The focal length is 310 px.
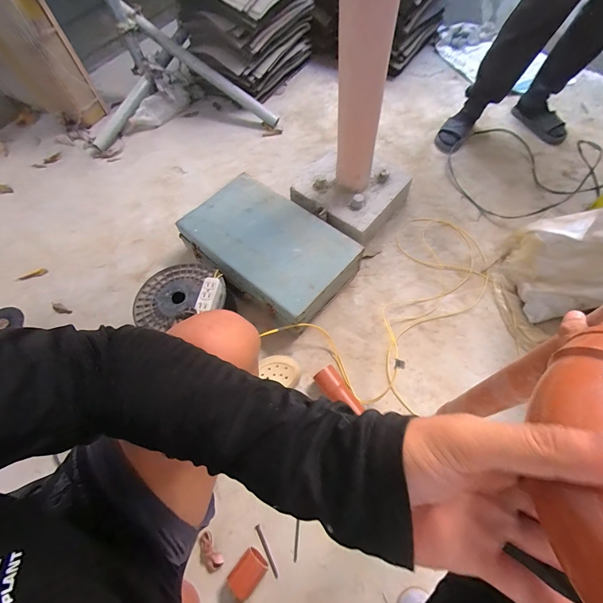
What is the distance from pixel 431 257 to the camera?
99.8cm

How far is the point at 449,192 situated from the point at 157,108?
1226 millimetres

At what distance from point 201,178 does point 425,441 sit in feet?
4.159

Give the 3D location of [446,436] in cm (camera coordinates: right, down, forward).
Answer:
(7.0, 6.5, 14.9)

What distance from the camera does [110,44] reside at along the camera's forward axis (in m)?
1.566

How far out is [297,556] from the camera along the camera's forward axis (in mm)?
666

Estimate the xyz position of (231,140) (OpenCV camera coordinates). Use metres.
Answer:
(-0.295, -0.674, 1.302)

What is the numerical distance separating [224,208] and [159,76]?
2.506 feet

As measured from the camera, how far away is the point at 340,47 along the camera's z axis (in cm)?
65.6

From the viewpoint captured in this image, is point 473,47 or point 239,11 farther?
point 473,47

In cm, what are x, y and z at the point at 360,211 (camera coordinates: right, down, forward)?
(18.3, -28.1, 96.6)

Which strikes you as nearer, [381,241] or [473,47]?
[381,241]

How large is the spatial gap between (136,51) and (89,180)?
0.646 meters

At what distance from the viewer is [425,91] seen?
1377mm

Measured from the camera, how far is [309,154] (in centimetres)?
122.1

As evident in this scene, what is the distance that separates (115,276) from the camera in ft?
3.263

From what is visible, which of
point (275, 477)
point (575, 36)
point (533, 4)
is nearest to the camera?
point (275, 477)

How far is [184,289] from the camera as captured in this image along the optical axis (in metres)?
0.834

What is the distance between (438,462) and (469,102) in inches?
56.79

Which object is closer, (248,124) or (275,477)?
(275,477)

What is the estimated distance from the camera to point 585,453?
0.118 m

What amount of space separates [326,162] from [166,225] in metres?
0.611

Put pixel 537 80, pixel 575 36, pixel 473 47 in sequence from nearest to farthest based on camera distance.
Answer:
pixel 575 36 < pixel 537 80 < pixel 473 47
